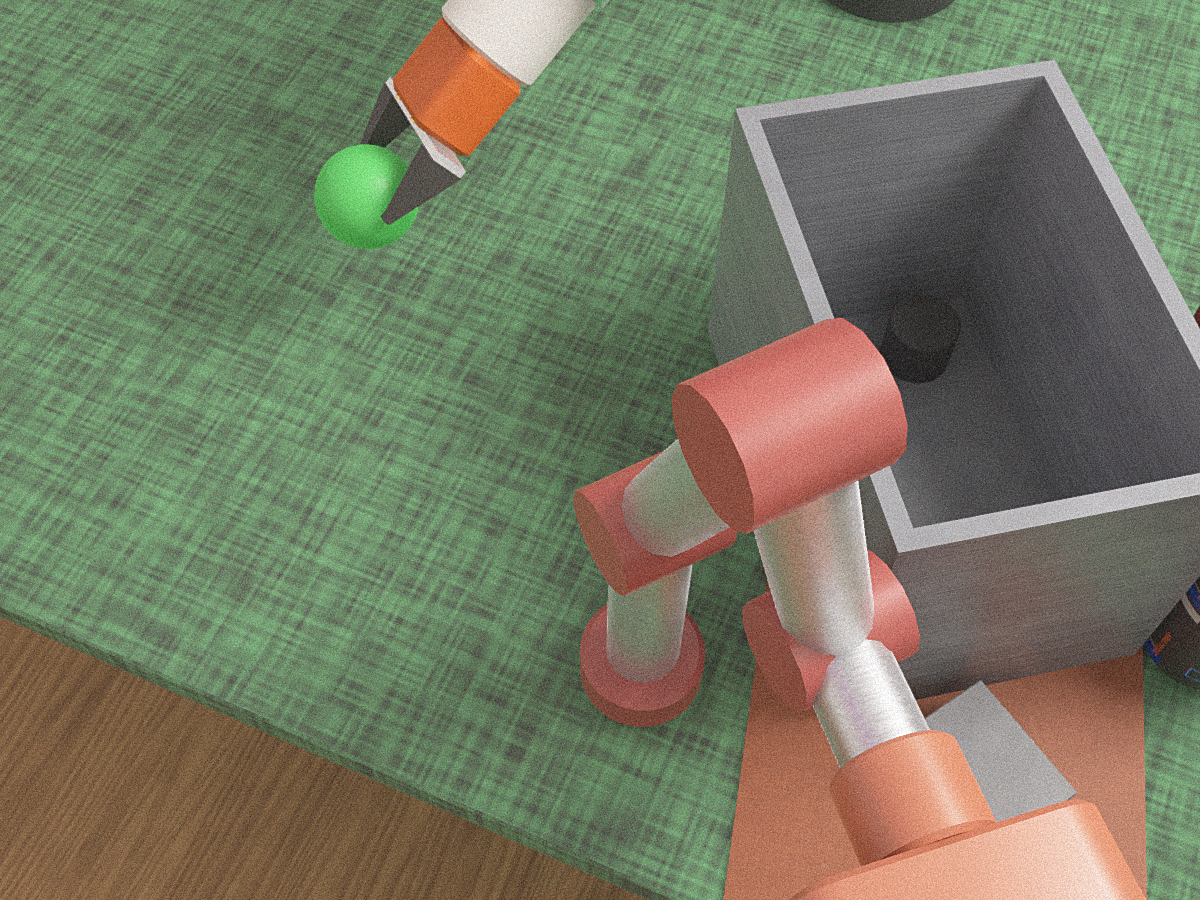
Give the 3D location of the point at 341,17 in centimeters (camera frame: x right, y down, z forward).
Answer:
(-21.7, -36.3, 119.4)

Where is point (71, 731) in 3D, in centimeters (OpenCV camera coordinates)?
(-55.5, 29.5, 149.3)

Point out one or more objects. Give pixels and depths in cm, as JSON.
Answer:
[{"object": "ball", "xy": [361, 196], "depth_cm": 88.8}]

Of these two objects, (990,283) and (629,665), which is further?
(990,283)

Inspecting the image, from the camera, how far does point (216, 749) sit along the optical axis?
1484mm

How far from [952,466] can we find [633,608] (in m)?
0.307

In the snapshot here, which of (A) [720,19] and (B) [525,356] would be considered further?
(A) [720,19]

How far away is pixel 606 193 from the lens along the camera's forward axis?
109.5cm

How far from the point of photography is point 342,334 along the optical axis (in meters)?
1.023

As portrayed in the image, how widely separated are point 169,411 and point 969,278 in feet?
1.879

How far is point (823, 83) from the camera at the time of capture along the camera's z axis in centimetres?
115.9

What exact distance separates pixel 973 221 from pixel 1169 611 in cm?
29.1

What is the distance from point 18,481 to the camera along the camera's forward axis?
95.7cm

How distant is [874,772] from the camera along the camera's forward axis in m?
0.616

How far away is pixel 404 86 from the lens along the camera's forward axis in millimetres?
893

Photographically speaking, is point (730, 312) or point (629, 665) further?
point (730, 312)

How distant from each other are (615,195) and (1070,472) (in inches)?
15.79

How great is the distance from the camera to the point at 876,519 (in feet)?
2.330
